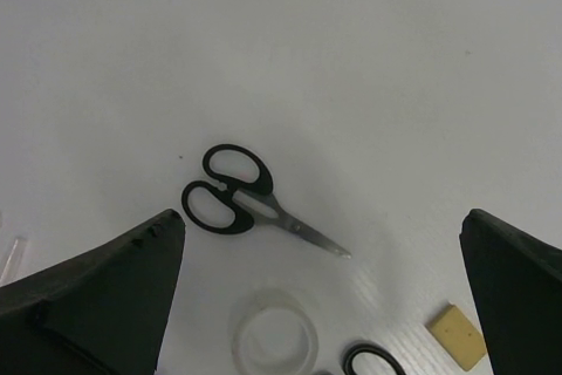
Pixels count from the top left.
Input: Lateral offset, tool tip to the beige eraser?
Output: Right by 77 mm.
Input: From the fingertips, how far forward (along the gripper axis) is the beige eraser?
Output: Around 20 mm.
